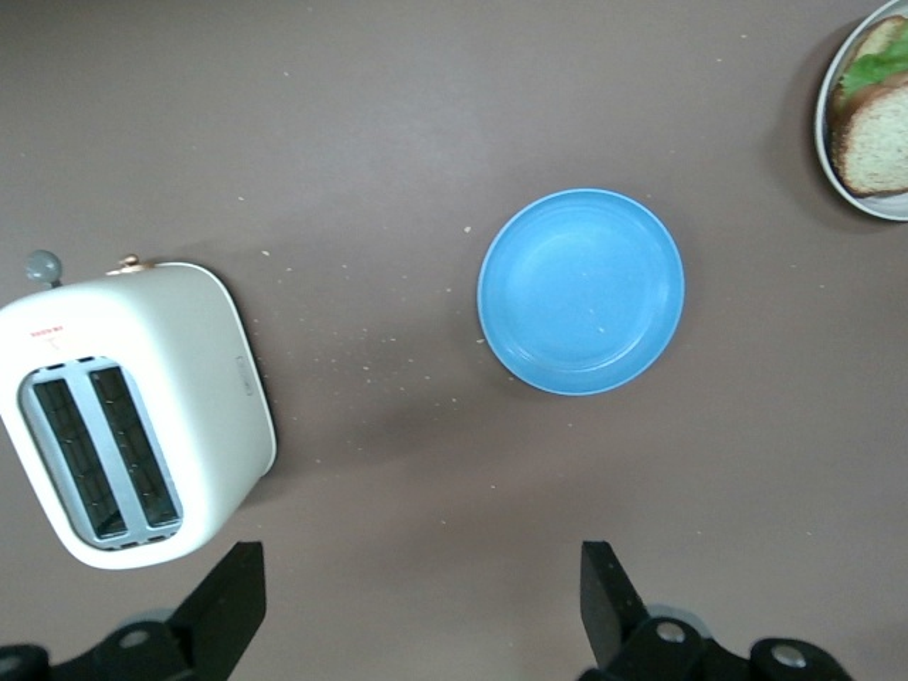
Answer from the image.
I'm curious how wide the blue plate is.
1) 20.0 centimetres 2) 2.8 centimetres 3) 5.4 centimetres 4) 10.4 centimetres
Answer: 1
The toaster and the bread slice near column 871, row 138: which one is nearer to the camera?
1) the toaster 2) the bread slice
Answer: 1
